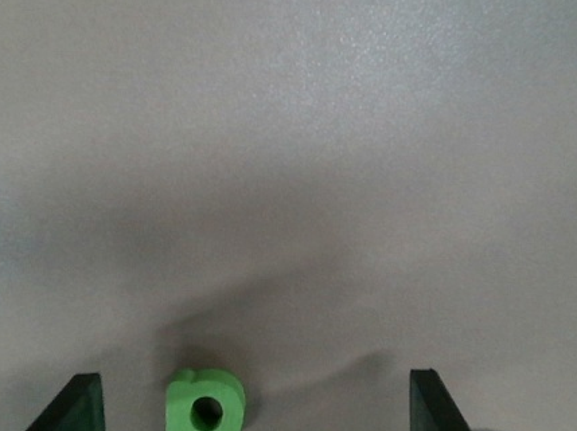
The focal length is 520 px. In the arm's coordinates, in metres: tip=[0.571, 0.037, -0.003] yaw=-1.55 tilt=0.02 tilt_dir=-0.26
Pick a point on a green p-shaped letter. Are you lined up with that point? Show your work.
Green p-shaped letter: pixel (203, 399)
Going straight down, the gripper lands at: (258, 373)
Gap right in the image ≈ -0.017 m
Gap up in the image ≈ -0.008 m
Image right, in the arm's axes = (cos(yaw), sin(yaw)) = (cos(-1.55), sin(-1.55)) = (0.021, -1.000)
Image up, in the arm's axes = (-sin(yaw), cos(yaw)) = (1.000, 0.021)
Move = gap right × image right + gap up × image up = -0.017 × (0.021, -1.000) + (-0.008) × (1.000, 0.021) = (-0.008, 0.017) m
Target = tip + move = (0.571, 0.037) + (-0.008, 0.017) = (0.563, 0.054) m
Distance to move = √((-0.008)² + 0.017²) = 0.019 m
Lined up (within 0.02 m)? 0.019 < 0.02, so yes
